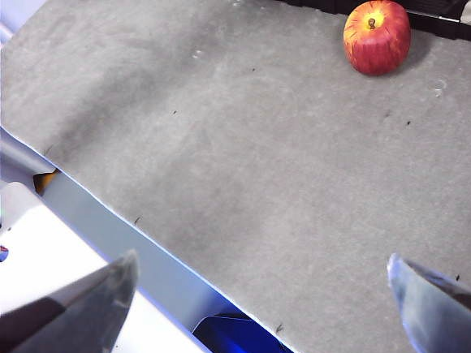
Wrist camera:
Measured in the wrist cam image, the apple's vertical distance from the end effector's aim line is 9 cm up.
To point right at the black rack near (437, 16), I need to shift 19 cm right and 11 cm up.
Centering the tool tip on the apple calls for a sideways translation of 11 cm right.
